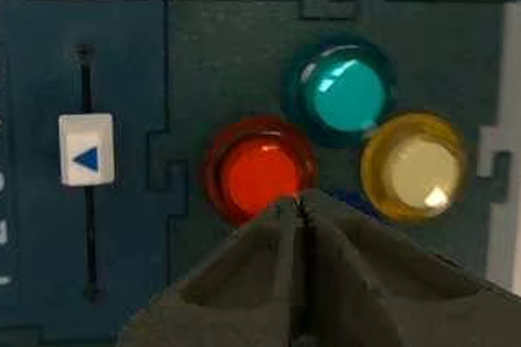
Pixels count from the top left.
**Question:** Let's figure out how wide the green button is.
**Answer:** approximately 0.023 m

